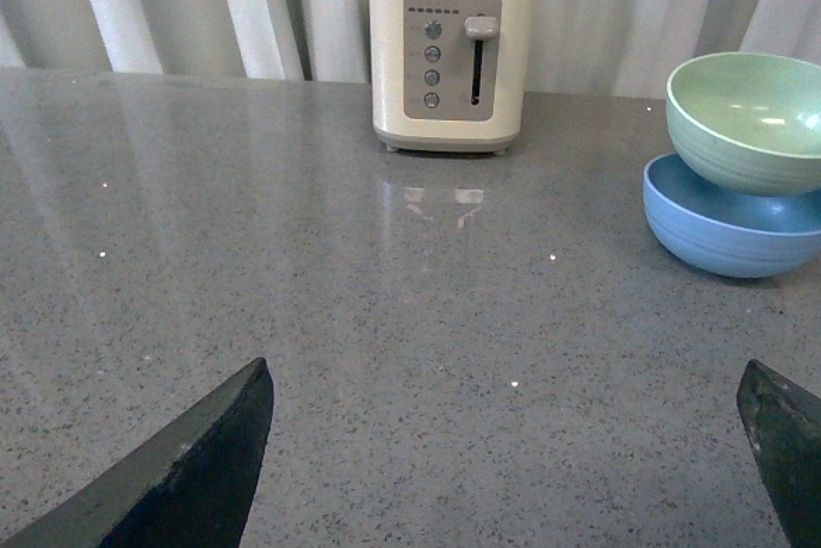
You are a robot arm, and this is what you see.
the green bowl at (751,126) offset left or right of the gripper: Right by 9.0 inches
remaining stroke from the jaw tips to the green bowl at (751,126): 13.7 inches
